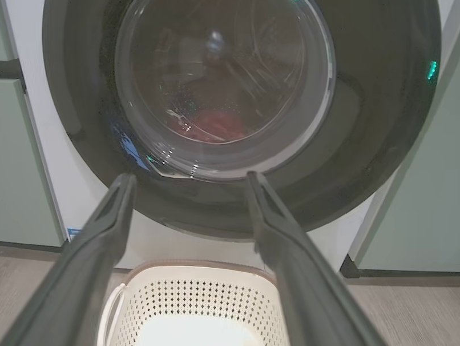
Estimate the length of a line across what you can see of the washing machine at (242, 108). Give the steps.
Actual size ≈ 55.9 cm
Endpoints: (29, 108), (428, 108)
Size in the image = 428 − 29 = 399 px
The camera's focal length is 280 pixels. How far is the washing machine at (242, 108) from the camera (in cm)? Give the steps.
Distance = focal length × actual size ÷ size in the image = 280 × 55.9 ÷ 399 = 39.2 cm
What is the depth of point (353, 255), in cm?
60.8
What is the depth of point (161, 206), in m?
0.492
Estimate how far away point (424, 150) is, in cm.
45.0
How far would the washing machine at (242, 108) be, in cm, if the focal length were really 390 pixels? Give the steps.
Distance = focal length × actual size ÷ size in the image = 390 × 55.9 ÷ 399 = 54.6 cm
